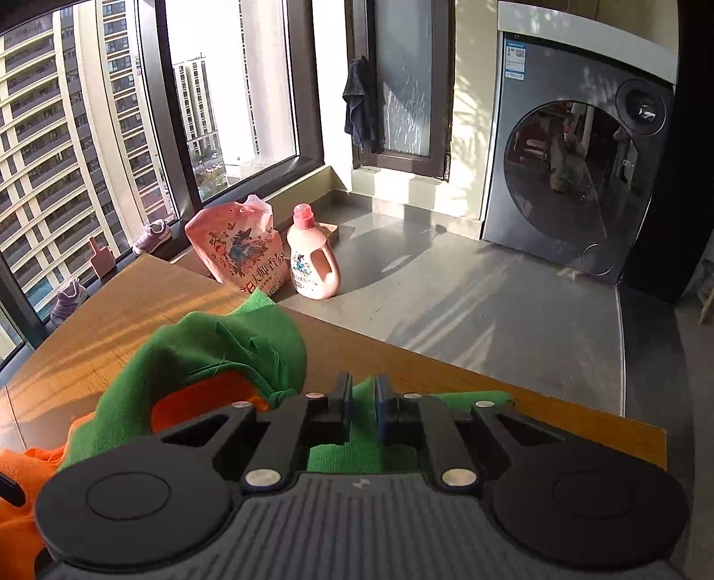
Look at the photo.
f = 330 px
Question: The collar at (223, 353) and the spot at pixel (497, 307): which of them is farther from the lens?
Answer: I'd go with the spot at pixel (497, 307).

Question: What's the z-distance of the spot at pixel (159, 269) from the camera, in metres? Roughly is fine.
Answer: It's about 0.35 metres away.

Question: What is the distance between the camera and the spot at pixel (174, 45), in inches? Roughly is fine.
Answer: Close to 26 inches.

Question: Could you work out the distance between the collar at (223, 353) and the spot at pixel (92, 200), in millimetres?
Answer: Best guess: 1005 millimetres.

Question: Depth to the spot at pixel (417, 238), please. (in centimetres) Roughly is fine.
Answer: Depth: 133 centimetres.

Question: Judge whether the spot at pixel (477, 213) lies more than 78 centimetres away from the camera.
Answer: Yes

